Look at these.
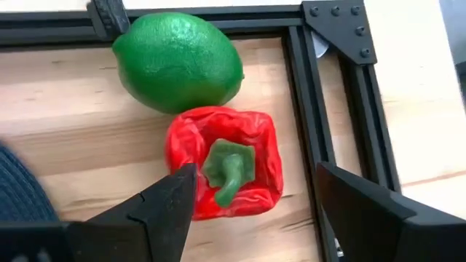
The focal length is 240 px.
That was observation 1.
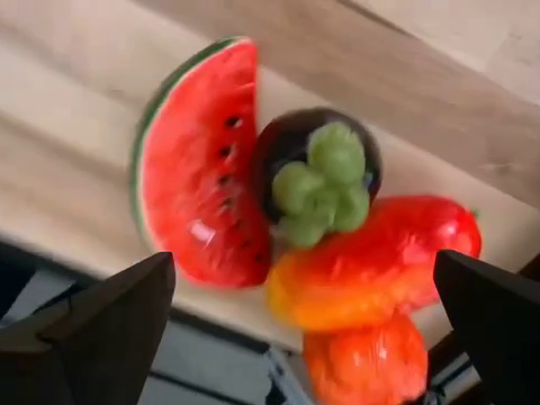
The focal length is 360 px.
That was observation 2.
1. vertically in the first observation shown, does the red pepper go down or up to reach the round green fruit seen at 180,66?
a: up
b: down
a
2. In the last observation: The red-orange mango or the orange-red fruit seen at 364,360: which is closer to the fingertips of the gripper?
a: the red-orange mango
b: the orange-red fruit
a
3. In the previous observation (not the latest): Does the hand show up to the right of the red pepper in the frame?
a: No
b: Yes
b
